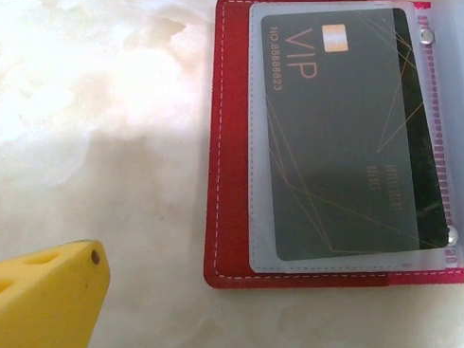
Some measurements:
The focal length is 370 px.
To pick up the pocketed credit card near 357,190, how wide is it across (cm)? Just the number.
5.4
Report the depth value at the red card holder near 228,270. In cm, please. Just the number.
11.5
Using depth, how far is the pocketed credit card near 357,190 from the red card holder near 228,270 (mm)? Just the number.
47
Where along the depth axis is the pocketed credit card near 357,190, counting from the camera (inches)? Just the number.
4.7
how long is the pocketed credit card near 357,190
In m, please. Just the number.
0.085
